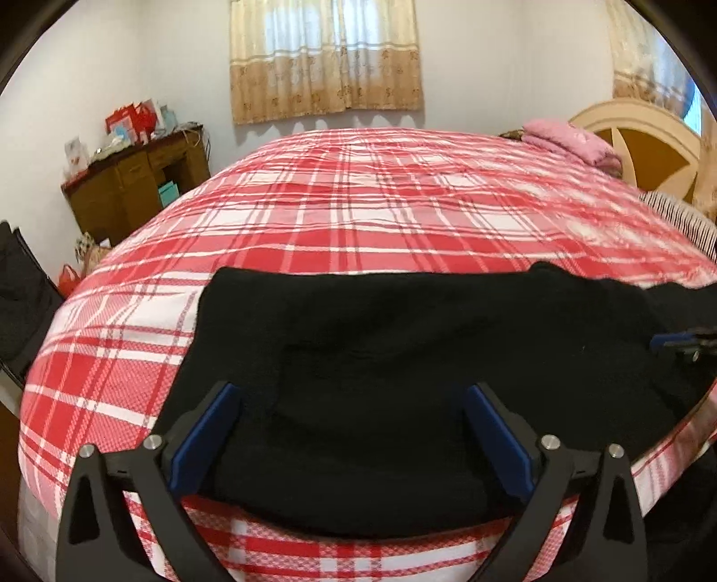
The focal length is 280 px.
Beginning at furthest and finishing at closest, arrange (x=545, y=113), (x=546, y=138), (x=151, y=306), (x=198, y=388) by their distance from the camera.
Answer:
(x=545, y=113) → (x=546, y=138) → (x=151, y=306) → (x=198, y=388)

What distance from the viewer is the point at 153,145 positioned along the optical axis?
1201mm

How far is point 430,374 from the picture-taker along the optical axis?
117 mm

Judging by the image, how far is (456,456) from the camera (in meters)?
0.09

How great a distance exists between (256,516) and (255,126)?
8.120 feet

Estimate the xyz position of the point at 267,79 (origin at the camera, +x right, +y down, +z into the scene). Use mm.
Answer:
(-650, -1770, 1528)

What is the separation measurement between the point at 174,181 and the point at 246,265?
221.6 centimetres

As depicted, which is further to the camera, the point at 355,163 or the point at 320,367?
the point at 355,163

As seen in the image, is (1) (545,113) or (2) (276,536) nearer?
(2) (276,536)

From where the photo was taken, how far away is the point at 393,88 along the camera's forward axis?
64.26 inches

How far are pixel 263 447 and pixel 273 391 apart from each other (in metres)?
0.02

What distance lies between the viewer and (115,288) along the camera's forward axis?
0.597 feet

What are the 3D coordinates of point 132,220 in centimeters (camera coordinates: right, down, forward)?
(-123.8, -48.5, 113.9)

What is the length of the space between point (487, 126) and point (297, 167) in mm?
2290

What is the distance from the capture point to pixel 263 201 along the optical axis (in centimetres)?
31.6

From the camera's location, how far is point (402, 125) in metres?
1.88

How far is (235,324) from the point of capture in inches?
4.98
